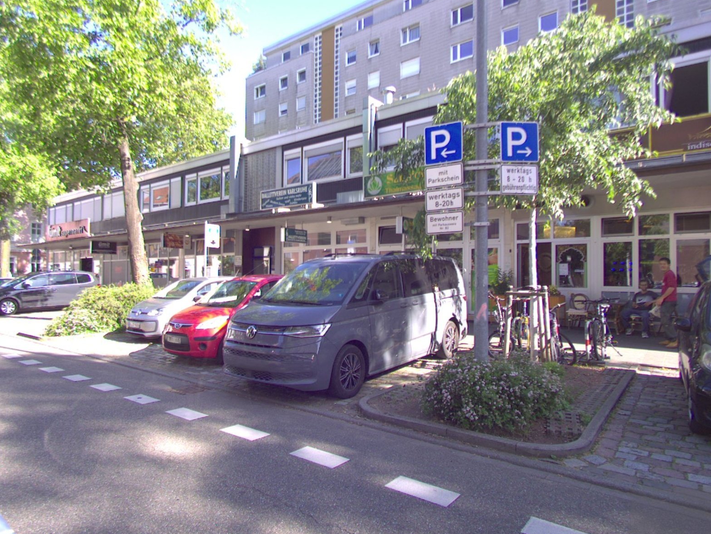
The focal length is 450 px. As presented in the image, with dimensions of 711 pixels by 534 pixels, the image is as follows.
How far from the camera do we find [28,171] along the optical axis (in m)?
19.9

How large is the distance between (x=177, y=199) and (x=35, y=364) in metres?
17.2

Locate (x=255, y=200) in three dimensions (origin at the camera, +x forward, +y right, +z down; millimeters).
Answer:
(19989, -4468, -2856)

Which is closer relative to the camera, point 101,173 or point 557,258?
point 557,258

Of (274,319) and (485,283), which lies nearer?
(274,319)

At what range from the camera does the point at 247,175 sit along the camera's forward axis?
20375mm

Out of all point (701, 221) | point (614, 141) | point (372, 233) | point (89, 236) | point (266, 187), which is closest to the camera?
point (614, 141)

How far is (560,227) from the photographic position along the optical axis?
46.4 ft

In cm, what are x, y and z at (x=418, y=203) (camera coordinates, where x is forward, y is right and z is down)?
(1336, 181, -180)

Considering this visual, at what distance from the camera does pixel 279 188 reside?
1904 cm

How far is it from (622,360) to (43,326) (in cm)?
1543

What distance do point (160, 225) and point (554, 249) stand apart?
20068 mm

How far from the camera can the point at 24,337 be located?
11.3 meters

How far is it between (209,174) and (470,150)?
63.5 ft

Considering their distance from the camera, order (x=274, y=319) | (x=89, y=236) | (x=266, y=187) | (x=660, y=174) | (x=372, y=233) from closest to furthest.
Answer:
1. (x=274, y=319)
2. (x=660, y=174)
3. (x=372, y=233)
4. (x=266, y=187)
5. (x=89, y=236)

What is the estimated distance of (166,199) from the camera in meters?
27.5

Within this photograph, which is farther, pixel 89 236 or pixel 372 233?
pixel 89 236

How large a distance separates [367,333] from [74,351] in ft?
22.9

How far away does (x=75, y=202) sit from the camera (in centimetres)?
3107

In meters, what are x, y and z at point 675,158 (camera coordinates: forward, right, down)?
(11.28, 7.55, -2.49)

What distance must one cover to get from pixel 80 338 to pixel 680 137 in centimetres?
1408

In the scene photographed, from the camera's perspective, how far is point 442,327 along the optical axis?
7953mm

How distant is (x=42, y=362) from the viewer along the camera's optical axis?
8.09 m
